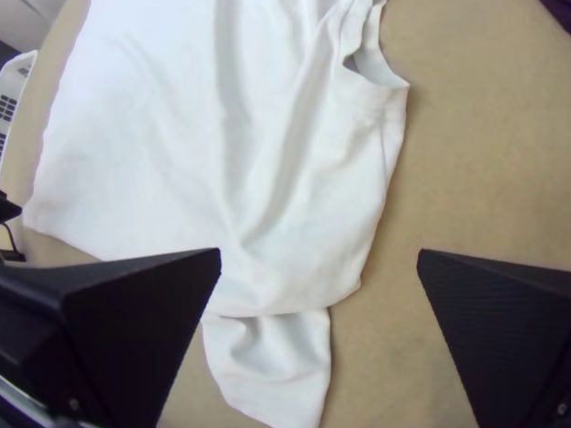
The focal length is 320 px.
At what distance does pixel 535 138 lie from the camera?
0.205 meters

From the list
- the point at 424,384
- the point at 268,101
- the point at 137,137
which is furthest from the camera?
the point at 137,137

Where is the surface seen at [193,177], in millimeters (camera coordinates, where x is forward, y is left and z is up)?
(308, 93, 35)

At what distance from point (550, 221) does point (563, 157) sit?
6.0 cm

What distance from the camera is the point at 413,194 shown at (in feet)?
0.787

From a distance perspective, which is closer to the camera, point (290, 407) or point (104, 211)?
point (290, 407)

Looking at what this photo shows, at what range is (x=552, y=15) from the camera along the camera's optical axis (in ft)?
0.637

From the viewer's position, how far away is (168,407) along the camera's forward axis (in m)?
0.303

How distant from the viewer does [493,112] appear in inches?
8.67

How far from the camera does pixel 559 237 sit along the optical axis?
0.630 ft

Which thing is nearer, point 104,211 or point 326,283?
point 326,283

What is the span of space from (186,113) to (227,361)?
9.90 inches

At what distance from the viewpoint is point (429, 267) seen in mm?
98

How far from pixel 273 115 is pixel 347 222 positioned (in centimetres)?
12.1

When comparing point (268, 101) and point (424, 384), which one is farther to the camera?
point (268, 101)

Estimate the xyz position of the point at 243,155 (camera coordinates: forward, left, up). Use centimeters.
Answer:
(29.2, 4.0, 5.5)

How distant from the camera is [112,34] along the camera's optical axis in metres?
0.404

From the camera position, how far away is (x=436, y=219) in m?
0.232

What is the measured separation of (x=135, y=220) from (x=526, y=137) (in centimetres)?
40.2

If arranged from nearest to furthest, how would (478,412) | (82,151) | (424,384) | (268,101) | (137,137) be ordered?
(478,412)
(424,384)
(268,101)
(137,137)
(82,151)

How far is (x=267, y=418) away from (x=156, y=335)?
0.785 feet

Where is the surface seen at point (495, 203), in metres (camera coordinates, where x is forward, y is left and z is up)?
(0.216, -0.168, 0.004)

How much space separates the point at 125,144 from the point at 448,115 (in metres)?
0.357
